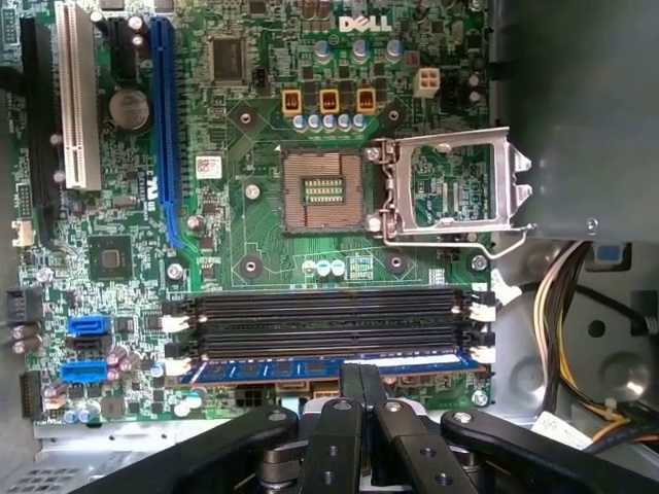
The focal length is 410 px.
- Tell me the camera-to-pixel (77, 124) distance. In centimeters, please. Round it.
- ~19 cm.
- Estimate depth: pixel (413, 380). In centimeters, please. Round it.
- ~21 cm.
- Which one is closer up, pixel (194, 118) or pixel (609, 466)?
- Pixel (609, 466).
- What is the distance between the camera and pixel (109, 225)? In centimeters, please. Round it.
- ~21 cm.
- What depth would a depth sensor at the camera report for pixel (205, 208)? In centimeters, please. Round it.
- ~21 cm.
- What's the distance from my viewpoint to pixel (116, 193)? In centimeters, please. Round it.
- ~21 cm.
